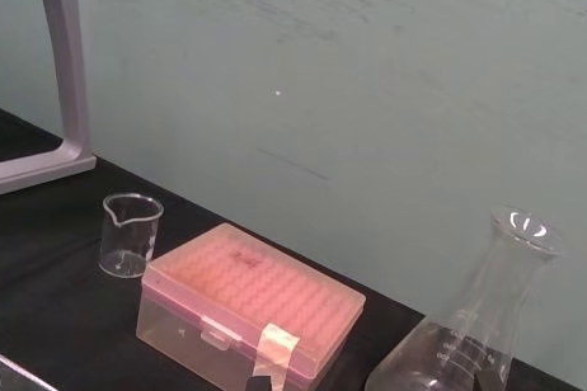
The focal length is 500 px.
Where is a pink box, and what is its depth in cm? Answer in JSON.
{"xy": [249, 311], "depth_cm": 28.6}
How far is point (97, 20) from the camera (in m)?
0.749
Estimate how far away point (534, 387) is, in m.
0.394
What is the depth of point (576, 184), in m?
0.599
